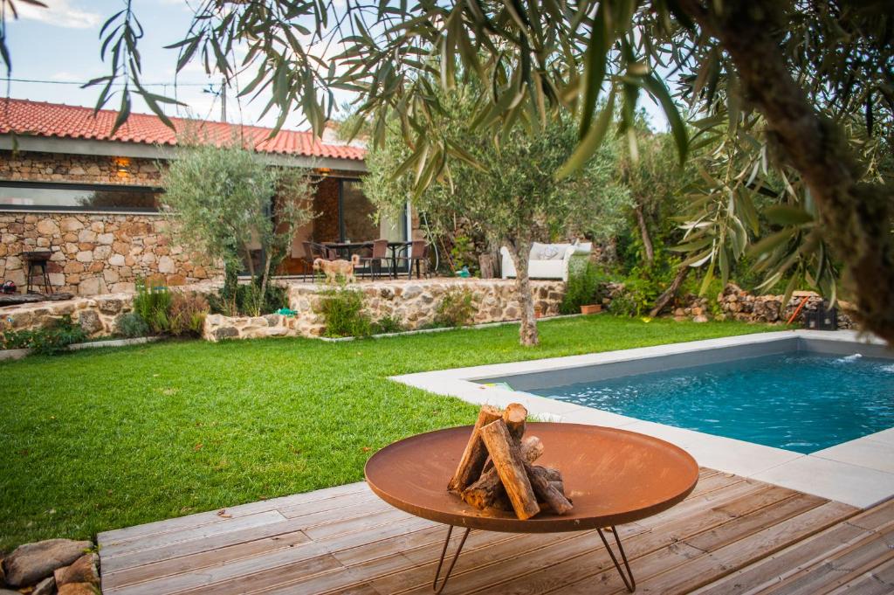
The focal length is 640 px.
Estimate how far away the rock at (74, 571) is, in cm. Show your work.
Edges: (54, 572), (99, 572)
Actual size: about 19.3 cm
Size in pixels = 99 - 54 = 45 px
Distance from the camera = focal length * actual size / size in pixels = 640 * 19.3 / 45 = 274.5 cm
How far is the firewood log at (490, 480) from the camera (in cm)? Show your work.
Edges: (537, 437), (479, 509)
Actual size: about 36.8 cm
Size in pixels = sqrt((537 - 479)^2 + (509 - 437)^2) = 92 px
Distance from the camera = focal length * actual size / size in pixels = 640 * 36.8 / 92 = 256.0 cm
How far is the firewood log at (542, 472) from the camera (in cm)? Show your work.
Edges: (527, 473), (561, 475)
Actual size: about 14.5 cm
Size in pixels = sqrt((561 - 527)^2 + (475 - 473)^2) = 34 px
Distance from the camera = focal length * actual size / size in pixels = 640 * 14.5 / 34 = 272.9 cm
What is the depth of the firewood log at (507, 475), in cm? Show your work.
Edges: (489, 423), (532, 518)
Actual size: about 40.5 cm
Size in pixels = sqrt((532 - 489)^2 + (518 - 423)^2) = 104 px
Distance from the camera = focal length * actual size / size in pixels = 640 * 40.5 / 104 = 249.2 cm
